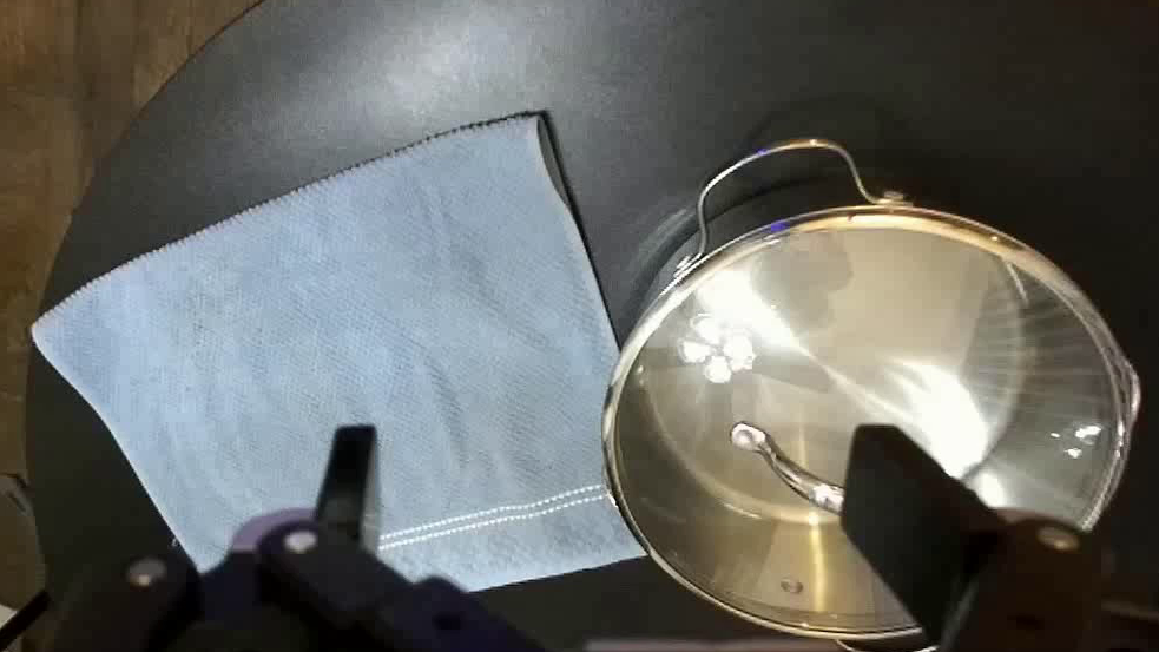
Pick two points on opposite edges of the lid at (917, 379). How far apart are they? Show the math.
Physical span ≈ 25.2 cm
Edges: (642, 541), (1075, 286)
Apparent span = sqrt((1075 - 642)^2 + (541 - 286)^2) = 503 px
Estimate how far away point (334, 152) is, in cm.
57.2
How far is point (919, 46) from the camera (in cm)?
47.1
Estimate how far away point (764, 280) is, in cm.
53.8
